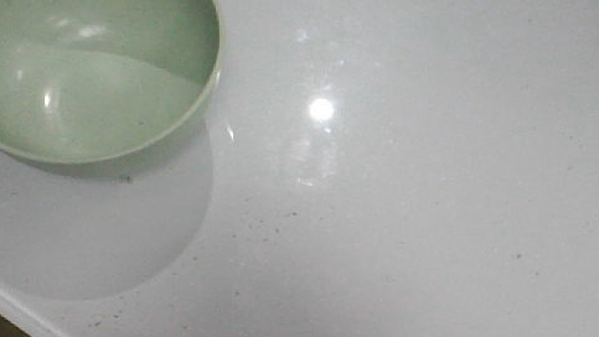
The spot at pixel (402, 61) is 0 mm above the table.
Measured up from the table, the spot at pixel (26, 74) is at 19 mm.
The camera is 300 mm above the table.
